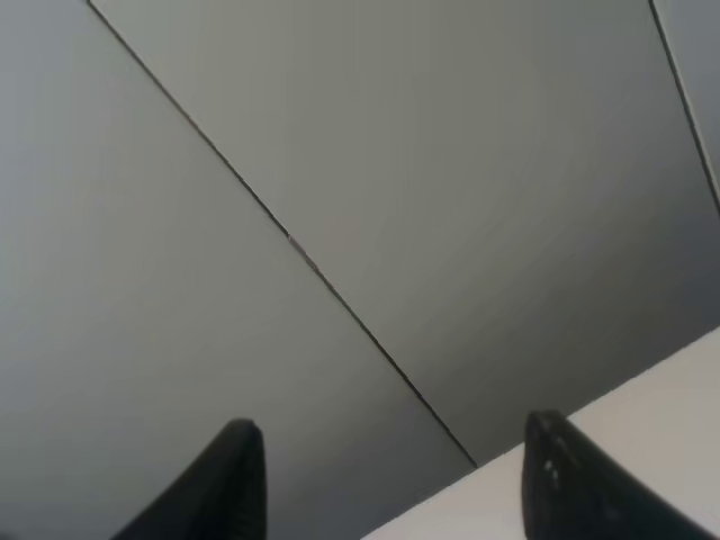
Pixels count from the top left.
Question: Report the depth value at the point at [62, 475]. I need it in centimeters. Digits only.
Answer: 67.6

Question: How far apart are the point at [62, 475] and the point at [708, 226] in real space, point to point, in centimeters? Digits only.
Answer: 70.0

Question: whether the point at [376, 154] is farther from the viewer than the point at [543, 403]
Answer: Nope

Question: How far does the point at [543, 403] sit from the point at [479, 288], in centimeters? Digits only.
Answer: 19.5

